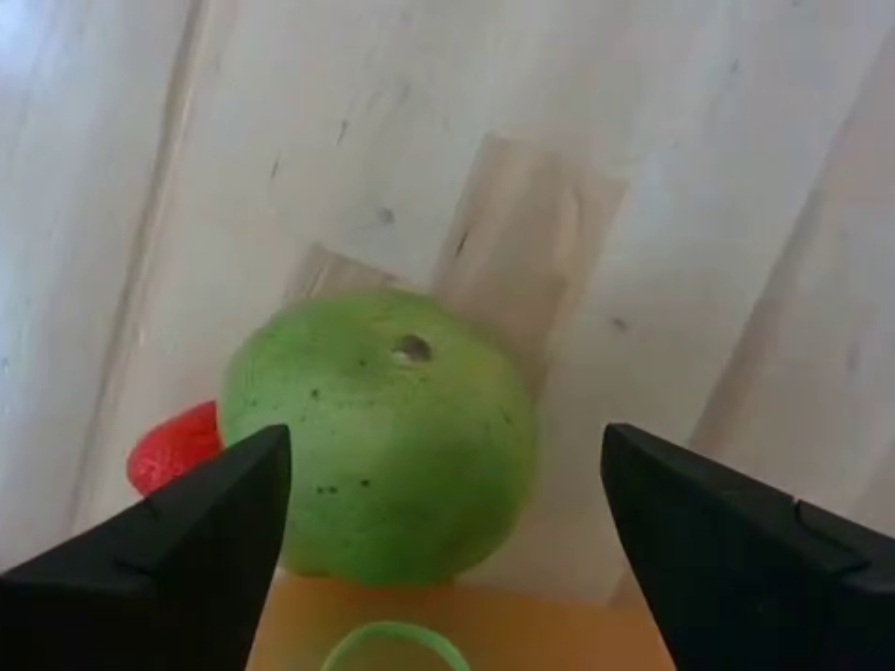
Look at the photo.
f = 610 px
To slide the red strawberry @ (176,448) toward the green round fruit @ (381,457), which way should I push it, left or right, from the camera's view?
right
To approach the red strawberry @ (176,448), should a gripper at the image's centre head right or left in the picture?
left
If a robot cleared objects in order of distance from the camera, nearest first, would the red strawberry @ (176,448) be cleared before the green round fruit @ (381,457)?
no
